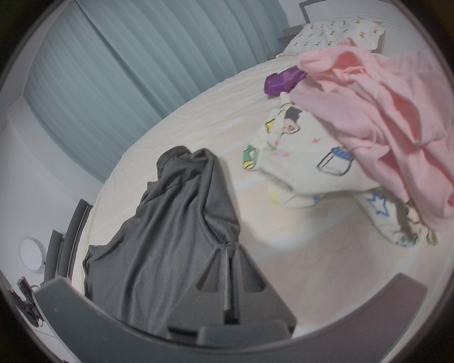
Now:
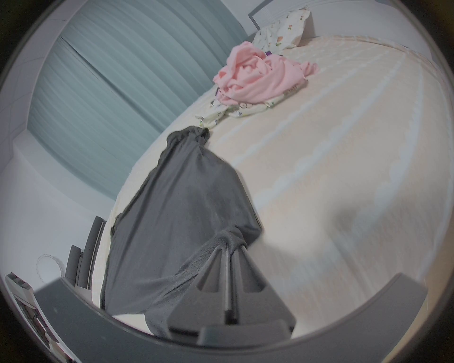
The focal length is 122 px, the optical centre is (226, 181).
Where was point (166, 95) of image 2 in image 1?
[176, 72]
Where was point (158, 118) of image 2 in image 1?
[162, 98]
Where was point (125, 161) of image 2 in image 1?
[118, 142]
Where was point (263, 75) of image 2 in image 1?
out of view
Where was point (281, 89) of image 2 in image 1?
out of view
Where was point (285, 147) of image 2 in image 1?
out of view
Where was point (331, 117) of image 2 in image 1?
out of view
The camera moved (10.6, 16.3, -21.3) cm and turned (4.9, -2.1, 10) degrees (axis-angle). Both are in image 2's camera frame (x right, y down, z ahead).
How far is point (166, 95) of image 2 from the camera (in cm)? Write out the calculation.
In image 1: (176, 72)
Lens distortion: too large to triangulate
Estimated depth: about 115.8 cm
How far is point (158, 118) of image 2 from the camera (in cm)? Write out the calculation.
In image 1: (162, 98)
Lens distortion: too large to triangulate
Estimated depth: about 129.9 cm
